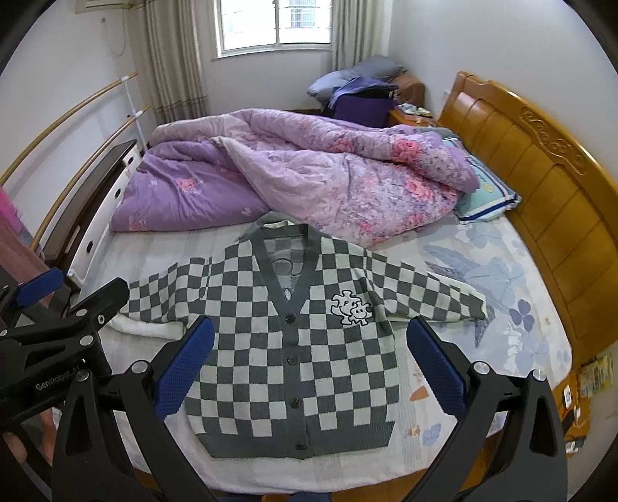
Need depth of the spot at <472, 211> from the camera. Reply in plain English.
About 892 mm from the camera.

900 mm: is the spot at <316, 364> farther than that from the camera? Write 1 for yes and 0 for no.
0

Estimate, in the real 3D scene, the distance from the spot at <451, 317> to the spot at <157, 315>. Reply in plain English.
About 909 mm apart.

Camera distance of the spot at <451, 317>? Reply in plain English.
The spot at <451, 317> sits about 628 mm away.

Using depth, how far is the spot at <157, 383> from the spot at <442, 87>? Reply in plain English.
It's about 2254 mm.

